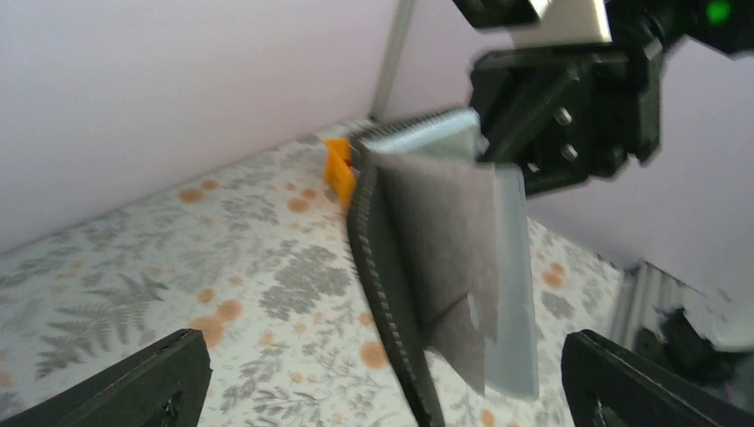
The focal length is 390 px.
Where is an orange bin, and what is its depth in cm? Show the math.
Position in the image: (339, 175)
Edges: (340, 138), (340, 199)
Size in the image = 199 − 138 = 61 px
Actual size ≈ 12.1 cm
Depth = focal length × actual size / size in the image = 390 × 12.1 / 61 = 77.4 cm
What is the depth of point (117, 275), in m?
0.510
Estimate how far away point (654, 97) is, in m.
0.179
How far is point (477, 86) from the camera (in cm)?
21.6
